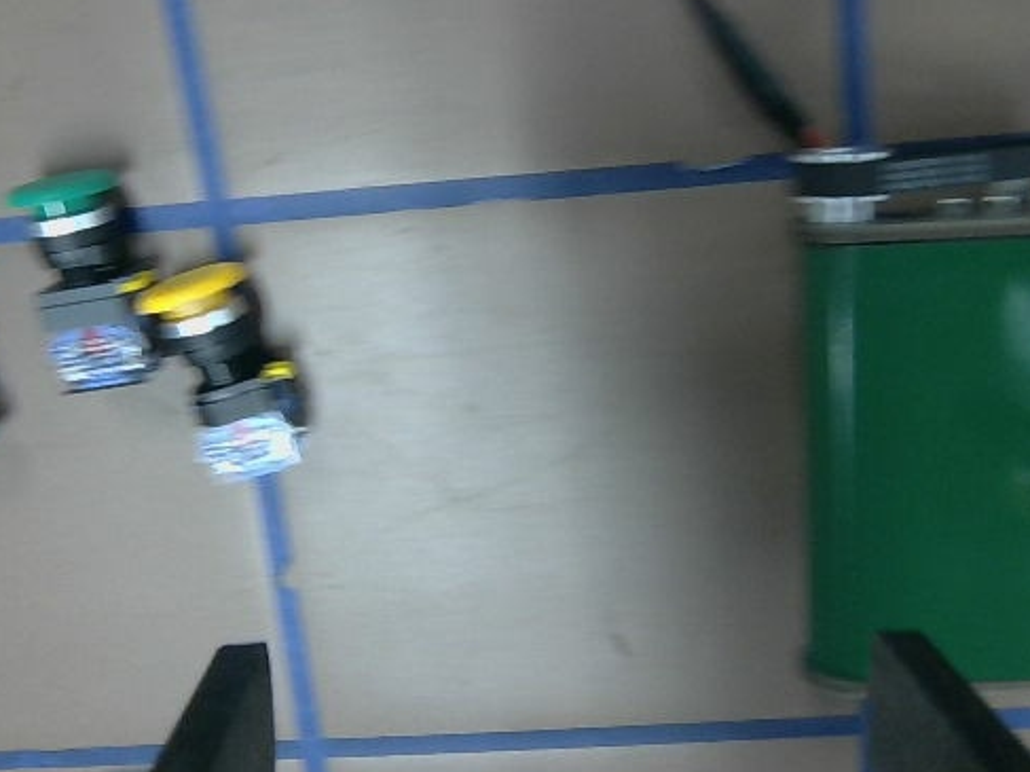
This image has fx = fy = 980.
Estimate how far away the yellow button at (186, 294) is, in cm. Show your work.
Physical size ≈ 3.9 cm
Endpoints: (138, 311), (244, 275)
Apparent size = √((244 − 138)² + (311 − 275)²) = 112 px
Distance from the camera = focal length × physical size / apparent size = 980 × 3.9 / 112 = 34.1 cm
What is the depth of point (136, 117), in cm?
36.7
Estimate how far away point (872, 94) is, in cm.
35.1
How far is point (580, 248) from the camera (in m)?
0.370
